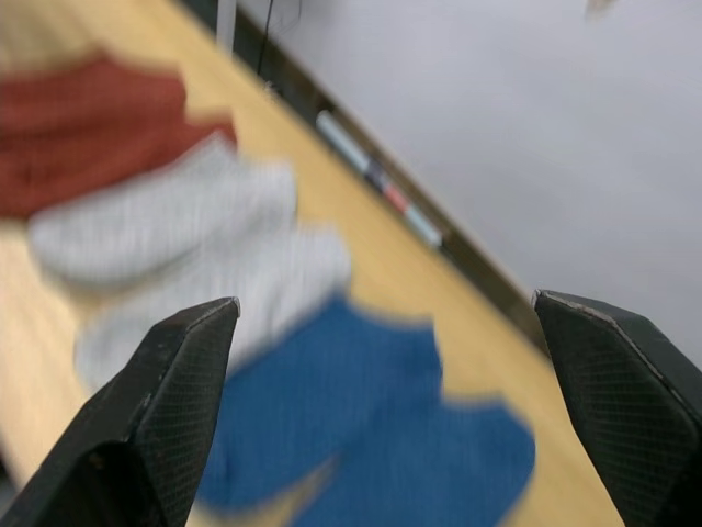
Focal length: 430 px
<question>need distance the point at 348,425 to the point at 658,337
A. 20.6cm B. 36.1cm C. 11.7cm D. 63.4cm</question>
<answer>A</answer>
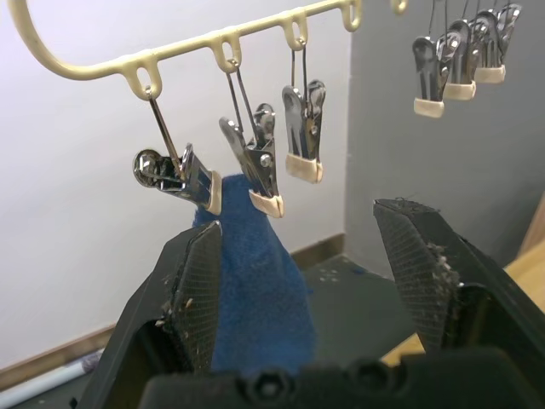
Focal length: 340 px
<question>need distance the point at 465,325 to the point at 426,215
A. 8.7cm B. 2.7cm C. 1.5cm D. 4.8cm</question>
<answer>B</answer>
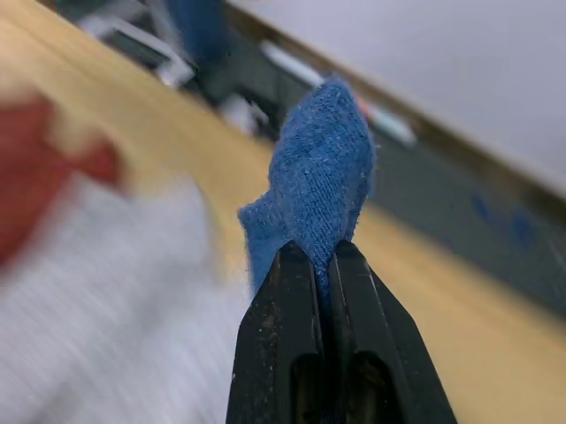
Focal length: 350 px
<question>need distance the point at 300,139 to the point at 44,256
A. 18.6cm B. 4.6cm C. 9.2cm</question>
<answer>A</answer>
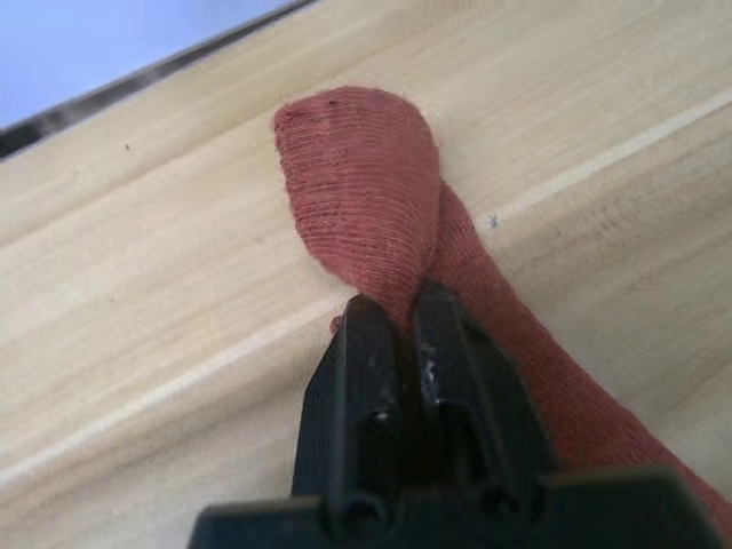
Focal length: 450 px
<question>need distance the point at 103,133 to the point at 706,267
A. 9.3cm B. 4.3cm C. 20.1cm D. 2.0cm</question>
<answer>C</answer>
